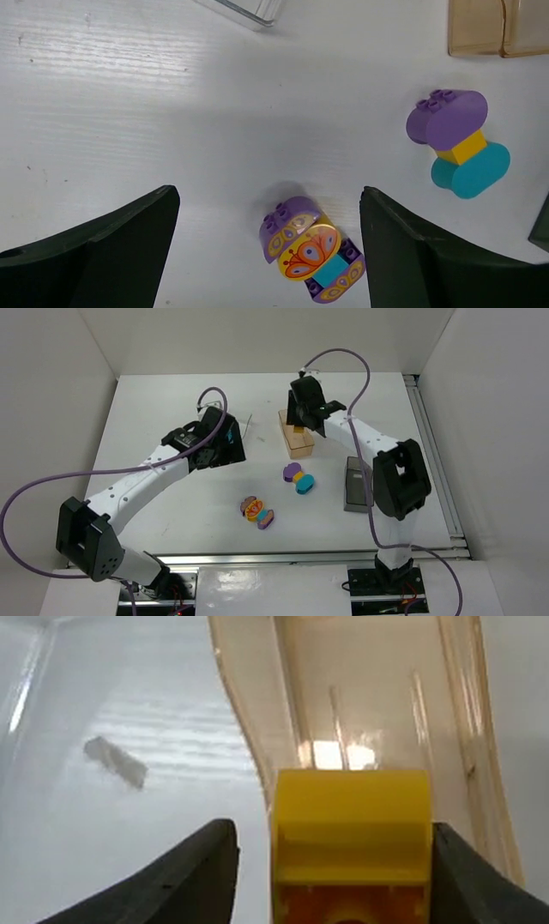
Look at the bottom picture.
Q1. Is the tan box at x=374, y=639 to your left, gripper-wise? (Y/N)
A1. N

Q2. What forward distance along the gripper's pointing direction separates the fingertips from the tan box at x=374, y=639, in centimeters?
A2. ~11.9 centimeters

